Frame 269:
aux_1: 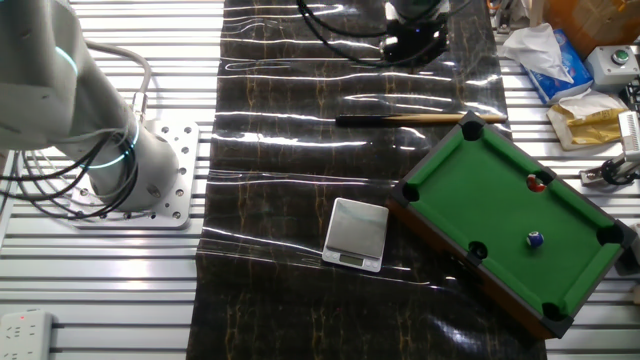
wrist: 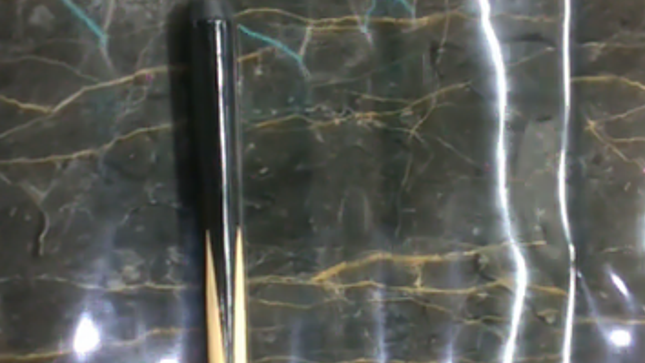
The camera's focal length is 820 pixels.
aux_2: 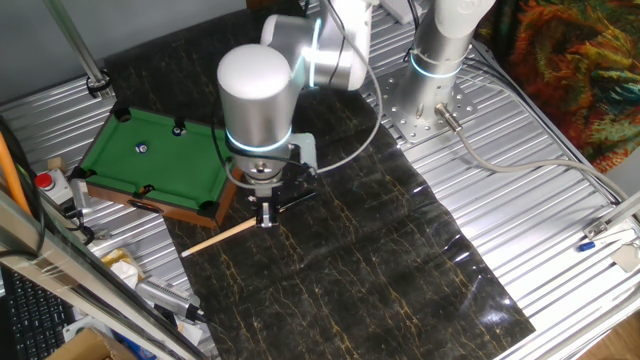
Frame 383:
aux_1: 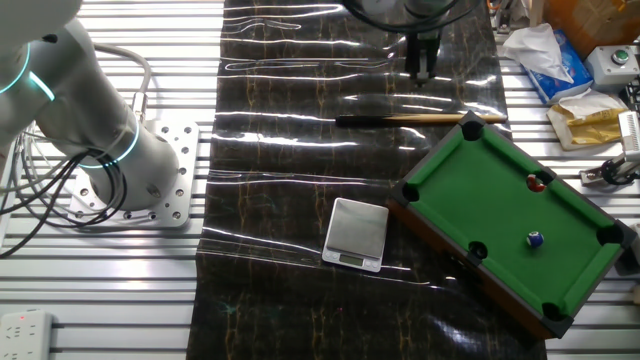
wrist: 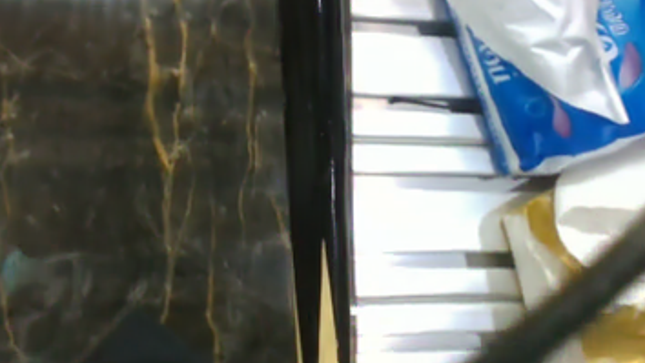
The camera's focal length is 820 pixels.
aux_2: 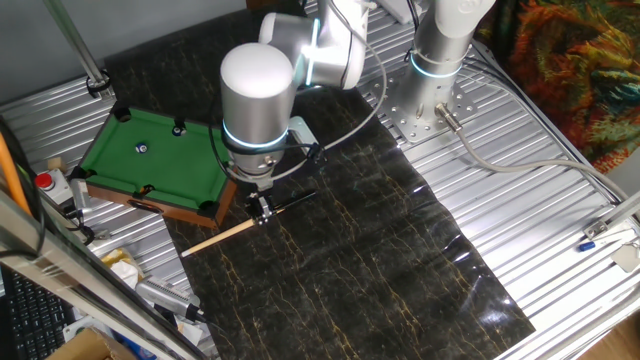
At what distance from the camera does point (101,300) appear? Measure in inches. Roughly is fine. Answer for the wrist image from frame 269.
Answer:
14 inches.
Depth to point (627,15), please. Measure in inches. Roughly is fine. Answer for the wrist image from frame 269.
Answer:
13 inches.
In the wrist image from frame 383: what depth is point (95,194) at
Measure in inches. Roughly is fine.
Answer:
14 inches.
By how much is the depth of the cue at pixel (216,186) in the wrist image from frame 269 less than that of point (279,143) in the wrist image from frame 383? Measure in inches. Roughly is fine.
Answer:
2 inches.
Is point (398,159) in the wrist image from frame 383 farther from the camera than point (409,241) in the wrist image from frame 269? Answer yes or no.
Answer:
Yes.
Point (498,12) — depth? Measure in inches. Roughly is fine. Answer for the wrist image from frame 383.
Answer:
15 inches.
